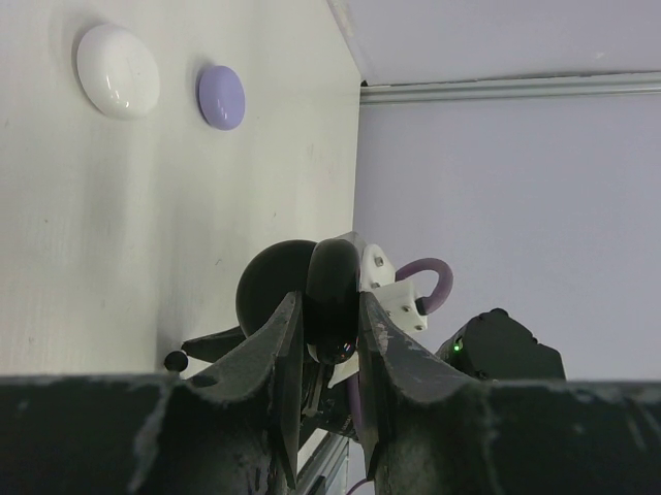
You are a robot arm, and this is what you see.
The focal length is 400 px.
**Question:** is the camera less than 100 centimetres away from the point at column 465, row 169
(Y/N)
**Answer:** Y

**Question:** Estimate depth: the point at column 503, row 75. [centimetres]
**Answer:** The camera is 81.2 centimetres from the point at column 503, row 75.

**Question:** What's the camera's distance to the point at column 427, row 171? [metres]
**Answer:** About 0.870 metres from the camera.

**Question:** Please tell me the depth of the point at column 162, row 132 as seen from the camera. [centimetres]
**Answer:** Around 27.3 centimetres.

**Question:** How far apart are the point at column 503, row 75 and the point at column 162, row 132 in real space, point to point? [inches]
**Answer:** About 29.8 inches, straight-line.

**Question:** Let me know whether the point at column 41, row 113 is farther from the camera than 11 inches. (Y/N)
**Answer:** N

